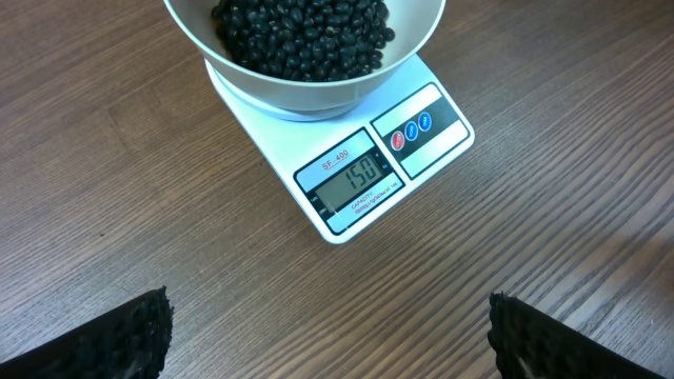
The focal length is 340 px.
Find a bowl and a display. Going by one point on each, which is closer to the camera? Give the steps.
Bowl: at (415, 16), depth ≈ 22.1 cm
Display: at (361, 174), depth ≈ 25.4 cm
Comparison: 22.1 < 25.4
Answer: bowl
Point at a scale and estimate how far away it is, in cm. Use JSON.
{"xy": [352, 156], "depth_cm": 25.5}
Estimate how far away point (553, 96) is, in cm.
31.8
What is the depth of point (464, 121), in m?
0.279
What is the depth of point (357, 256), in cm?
25.9
